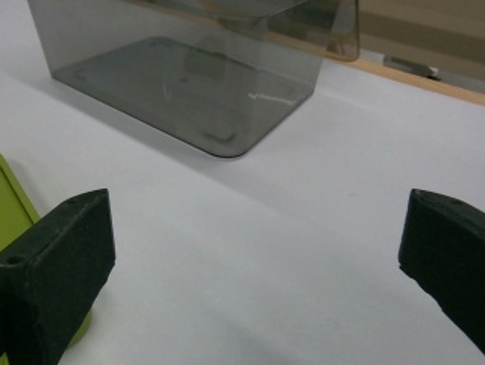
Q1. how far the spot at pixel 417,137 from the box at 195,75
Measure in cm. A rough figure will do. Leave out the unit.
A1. 20

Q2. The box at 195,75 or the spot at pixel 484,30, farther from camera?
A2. spot at pixel 484,30

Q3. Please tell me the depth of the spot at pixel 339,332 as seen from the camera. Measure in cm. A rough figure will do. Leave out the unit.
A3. 15

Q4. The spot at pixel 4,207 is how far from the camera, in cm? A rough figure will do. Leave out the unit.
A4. 18

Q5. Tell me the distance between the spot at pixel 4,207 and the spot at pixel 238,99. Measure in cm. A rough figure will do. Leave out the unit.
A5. 15

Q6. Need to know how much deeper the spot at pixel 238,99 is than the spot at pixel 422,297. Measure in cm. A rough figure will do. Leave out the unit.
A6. 4

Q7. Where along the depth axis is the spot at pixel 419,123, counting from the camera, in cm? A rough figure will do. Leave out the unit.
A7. 31

